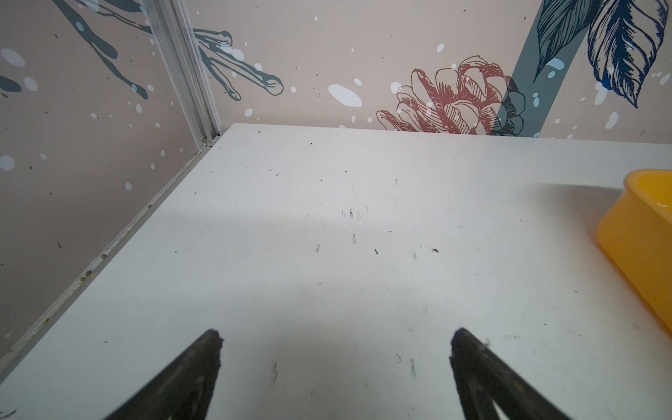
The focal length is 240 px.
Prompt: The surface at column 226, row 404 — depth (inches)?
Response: approximately 6.1 inches

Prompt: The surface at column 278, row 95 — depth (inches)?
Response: approximately 17.2 inches

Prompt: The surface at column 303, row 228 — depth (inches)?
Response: approximately 10.4 inches

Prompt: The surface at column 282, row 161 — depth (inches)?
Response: approximately 14.2 inches

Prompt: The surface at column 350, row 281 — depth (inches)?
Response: approximately 8.6 inches

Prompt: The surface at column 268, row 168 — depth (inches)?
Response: approximately 13.6 inches

